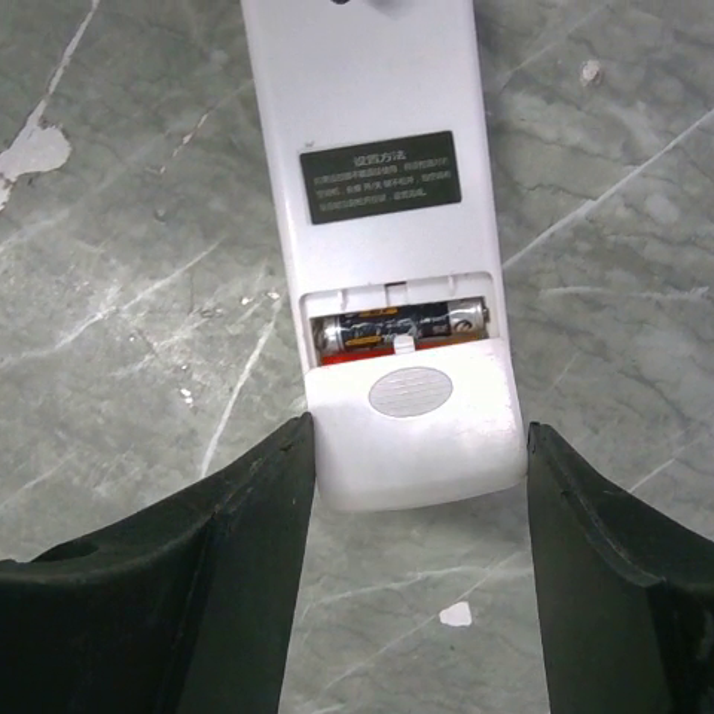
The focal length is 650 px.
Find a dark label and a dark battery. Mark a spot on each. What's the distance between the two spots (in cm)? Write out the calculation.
Dark label: pixel (384, 177), depth: about 15.4 cm
Dark battery: pixel (436, 320), depth: about 15.9 cm
Difference in the image plane: about 3.6 cm
Depth difference = 15.9 - 15.4 = 0.5 cm
Total distance = sqrt(difference in the image plane^2 + depth difference^2) = sqrt(3.6^2 + 0.5^2) = 3.6 cm
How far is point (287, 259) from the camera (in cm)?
15.7
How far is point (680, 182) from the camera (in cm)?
17.5
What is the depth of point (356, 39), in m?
0.149
